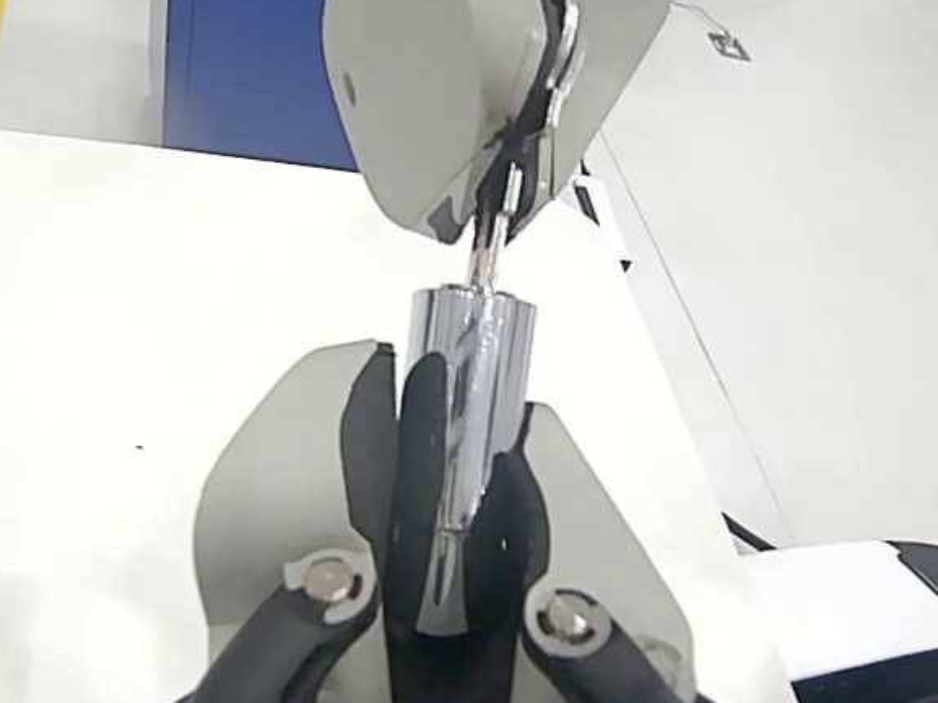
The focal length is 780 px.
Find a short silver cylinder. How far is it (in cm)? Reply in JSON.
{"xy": [477, 332], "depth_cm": 11.0}
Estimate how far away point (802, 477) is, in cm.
145.4
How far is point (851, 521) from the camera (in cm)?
143.1
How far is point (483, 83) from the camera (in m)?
0.095
